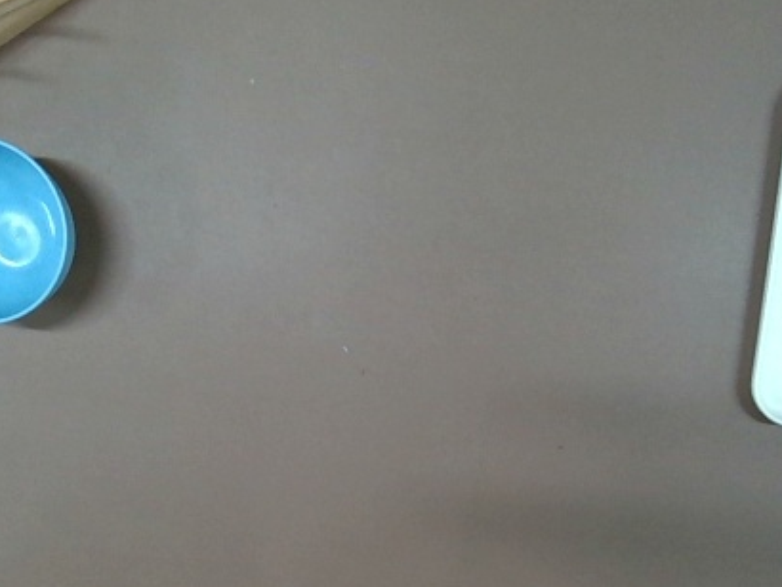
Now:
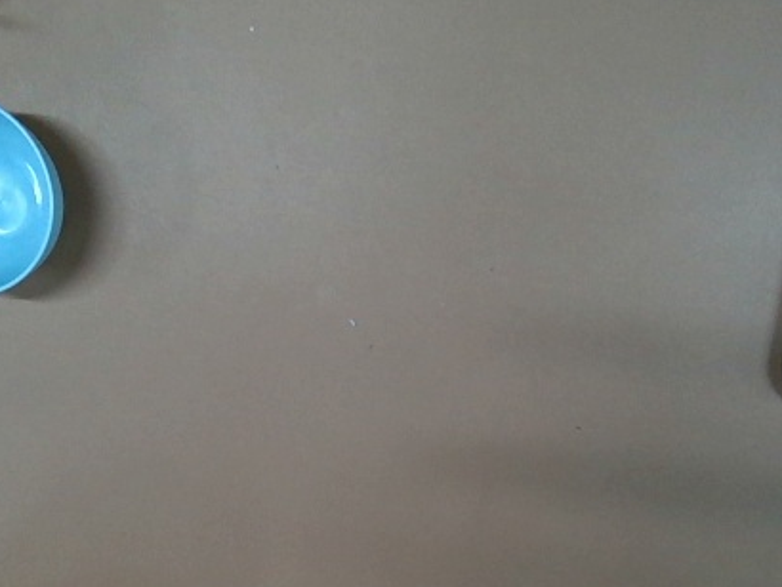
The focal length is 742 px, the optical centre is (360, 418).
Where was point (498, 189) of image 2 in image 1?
[480, 224]
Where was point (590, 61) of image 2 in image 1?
[561, 109]
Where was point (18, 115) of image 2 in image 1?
[35, 157]
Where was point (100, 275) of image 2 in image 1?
[107, 306]
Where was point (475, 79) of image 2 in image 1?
[457, 124]
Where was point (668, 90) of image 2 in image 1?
[633, 134]
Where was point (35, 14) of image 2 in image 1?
[53, 68]
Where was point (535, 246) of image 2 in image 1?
[515, 276]
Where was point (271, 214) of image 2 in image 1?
[269, 248]
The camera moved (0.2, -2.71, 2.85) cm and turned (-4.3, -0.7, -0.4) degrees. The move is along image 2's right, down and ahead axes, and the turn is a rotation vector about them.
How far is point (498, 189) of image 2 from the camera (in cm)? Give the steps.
Same point in image 1: (480, 224)
Lens distortion: small
Corrected for the turn = (480, 224) rotated by (4.3, 0.7, 0.4) degrees = (494, 164)
Shift in y = 164 - 189 = -25 px
Pixels from centre = 164 - 418 = -254 px
Depth = (focal length * move down - pixels from centre * move ahead) / shift = (742 * (-2.71) - (-254) * 2.85) / (-25) = (-2010.82 - (-723.9)) / (-25) = -1286.92 / (-25) = 51.5 cm
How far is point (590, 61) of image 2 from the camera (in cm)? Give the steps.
Same point in image 1: (561, 109)
Lens distortion: small
Corrected for the turn = (561, 109) rotated by (4.3, 0.7, 0.4) degrees = (580, 42)
Shift in y = 42 - 61 = -19 px
Pixels from centre = 42 - 418 = -376 px
Depth = (focal length * move down - pixels from centre * move ahead) / shift = (742 * (-2.71) - (-376) * 2.85) / (-19) = (-2010.82 - (-1071.6)) / (-19) = -939.22 / (-19) = 49.4 cm
